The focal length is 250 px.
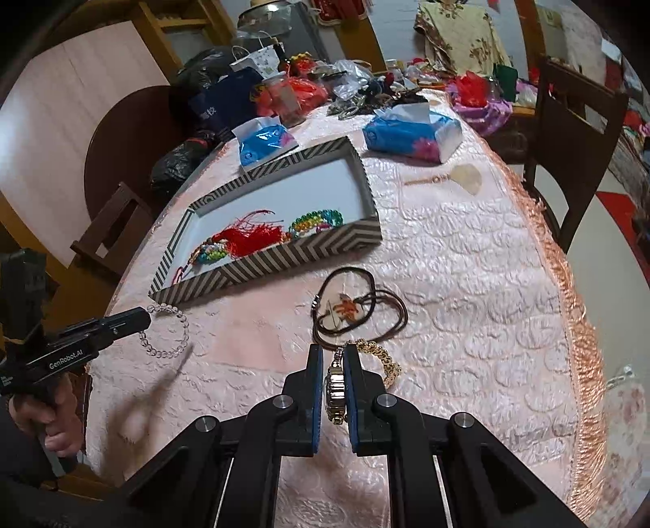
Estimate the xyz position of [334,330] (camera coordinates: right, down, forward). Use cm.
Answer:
(0.6, 3.5, 21.0)

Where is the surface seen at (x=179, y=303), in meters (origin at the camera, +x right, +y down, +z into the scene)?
(-0.211, 0.022, 0.315)

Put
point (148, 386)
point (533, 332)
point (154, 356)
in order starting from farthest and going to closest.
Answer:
point (154, 356) → point (148, 386) → point (533, 332)

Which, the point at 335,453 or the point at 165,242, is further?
the point at 165,242

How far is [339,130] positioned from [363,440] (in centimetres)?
57.5

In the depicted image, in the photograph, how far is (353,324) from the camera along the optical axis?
0.683 ft

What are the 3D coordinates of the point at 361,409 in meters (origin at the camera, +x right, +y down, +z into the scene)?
(0.011, 0.038, 0.071)

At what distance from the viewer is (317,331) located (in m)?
0.22

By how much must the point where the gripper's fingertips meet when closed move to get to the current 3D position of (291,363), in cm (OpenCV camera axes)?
(-3.2, 2.8, 7.9)

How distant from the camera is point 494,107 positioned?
3.320 feet

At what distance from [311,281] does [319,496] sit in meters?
0.20

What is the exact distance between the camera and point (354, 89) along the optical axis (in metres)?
0.52

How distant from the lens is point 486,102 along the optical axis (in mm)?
1034

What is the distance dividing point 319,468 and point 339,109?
750 mm

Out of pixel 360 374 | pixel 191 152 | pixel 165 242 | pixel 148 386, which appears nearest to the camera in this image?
pixel 360 374

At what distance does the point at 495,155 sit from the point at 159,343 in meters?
0.56

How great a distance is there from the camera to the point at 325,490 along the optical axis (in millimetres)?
138

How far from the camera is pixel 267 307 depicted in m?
0.25

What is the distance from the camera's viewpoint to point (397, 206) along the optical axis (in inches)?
10.80

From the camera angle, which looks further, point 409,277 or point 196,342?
point 196,342

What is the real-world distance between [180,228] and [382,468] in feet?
1.51

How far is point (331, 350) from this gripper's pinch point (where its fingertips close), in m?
0.07

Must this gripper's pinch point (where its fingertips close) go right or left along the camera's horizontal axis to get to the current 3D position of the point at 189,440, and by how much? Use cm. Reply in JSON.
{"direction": "left", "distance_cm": 3.9}

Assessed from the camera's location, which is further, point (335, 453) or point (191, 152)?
point (191, 152)

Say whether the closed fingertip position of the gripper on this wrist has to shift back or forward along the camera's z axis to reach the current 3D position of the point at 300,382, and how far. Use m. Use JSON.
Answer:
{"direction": "back", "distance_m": 0.043}

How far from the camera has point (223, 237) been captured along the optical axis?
1.101 feet

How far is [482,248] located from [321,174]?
268 millimetres
